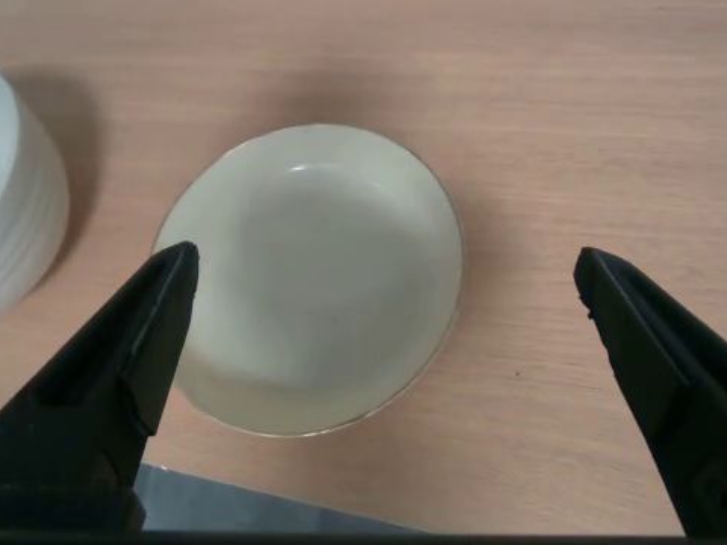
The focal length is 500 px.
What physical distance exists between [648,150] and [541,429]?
5.68 inches

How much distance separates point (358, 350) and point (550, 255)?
0.100 metres

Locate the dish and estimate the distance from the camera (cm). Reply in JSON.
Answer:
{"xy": [318, 280], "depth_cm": 25.2}

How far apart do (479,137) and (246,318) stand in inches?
6.02

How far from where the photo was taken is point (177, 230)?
0.822 feet

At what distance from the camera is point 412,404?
227mm

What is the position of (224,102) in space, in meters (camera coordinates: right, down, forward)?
(-0.085, -0.105, 0.302)

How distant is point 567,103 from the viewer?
0.257 m

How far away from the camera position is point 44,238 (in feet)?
0.799

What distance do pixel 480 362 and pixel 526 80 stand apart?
0.153 m

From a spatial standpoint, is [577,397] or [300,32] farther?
[300,32]

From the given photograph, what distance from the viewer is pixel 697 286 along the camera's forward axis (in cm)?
22.1

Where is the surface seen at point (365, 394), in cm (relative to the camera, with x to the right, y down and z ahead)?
(0.1, 5.2, 21.3)

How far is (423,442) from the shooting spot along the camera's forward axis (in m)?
0.224

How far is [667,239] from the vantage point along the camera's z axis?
0.228 metres

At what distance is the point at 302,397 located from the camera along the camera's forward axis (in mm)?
223
